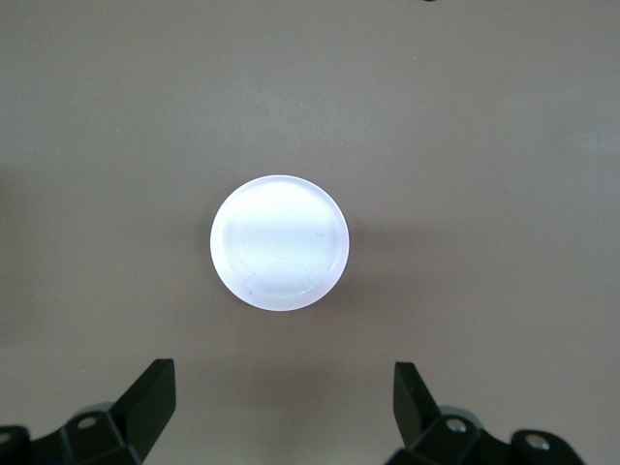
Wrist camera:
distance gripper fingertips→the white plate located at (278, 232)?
The gap is 35.3 centimetres.

